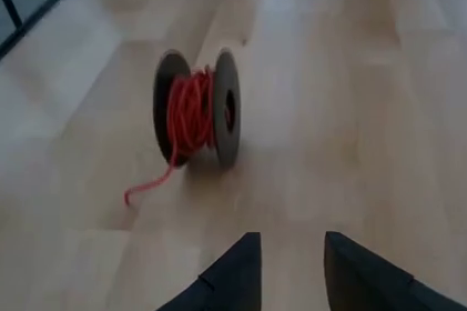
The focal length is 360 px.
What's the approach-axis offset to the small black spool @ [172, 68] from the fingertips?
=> Roughly 12 cm
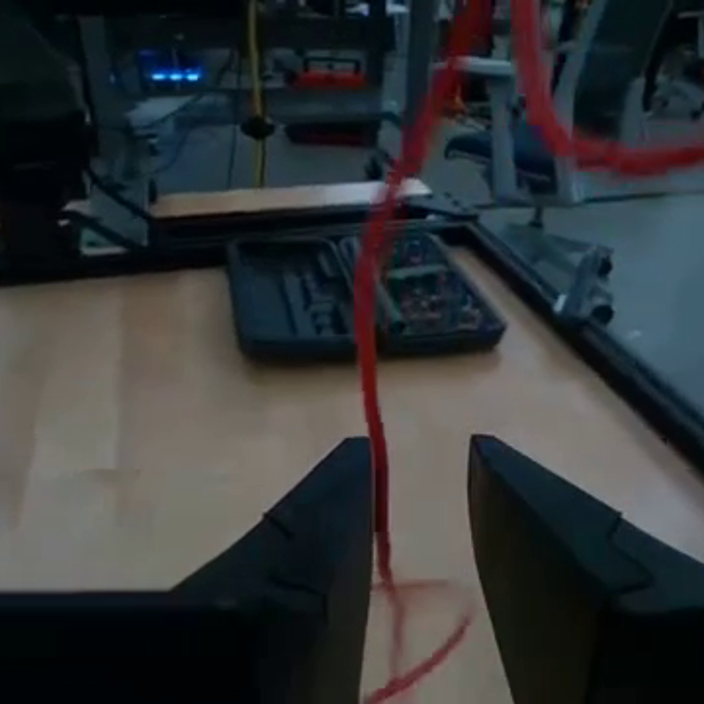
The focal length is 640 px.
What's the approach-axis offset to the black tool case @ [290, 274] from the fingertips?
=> Roughly 39 cm
